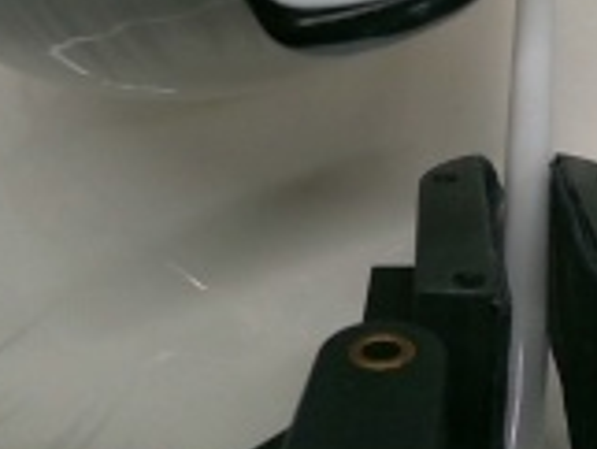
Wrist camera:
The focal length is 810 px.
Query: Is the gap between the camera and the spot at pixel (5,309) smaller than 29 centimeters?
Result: yep
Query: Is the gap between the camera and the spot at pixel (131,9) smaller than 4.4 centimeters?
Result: nope
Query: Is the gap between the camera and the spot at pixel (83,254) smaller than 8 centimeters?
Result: nope
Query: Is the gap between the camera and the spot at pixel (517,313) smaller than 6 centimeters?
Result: nope
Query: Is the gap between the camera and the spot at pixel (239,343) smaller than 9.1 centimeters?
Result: nope
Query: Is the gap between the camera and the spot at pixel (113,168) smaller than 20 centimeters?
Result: yep
